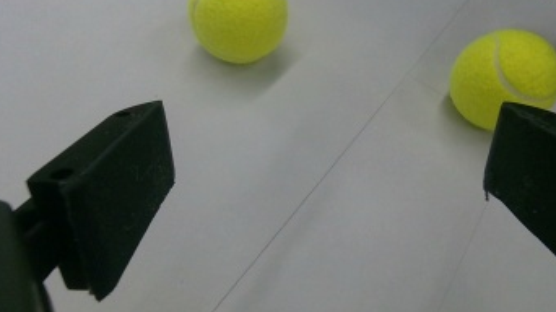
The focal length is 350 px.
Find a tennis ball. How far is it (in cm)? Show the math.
Location: (239, 5)
Endpoints: (189, 10), (286, 10)
Size in the image = 286 − 189 = 97 px
Real size ≈ 6.2 cm
Distance from the camera = focal length × real size / size in the image = 350 × 6.2 / 97 = 22.4 cm
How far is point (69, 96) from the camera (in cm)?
22.7
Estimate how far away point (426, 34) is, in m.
0.309
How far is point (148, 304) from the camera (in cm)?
16.8
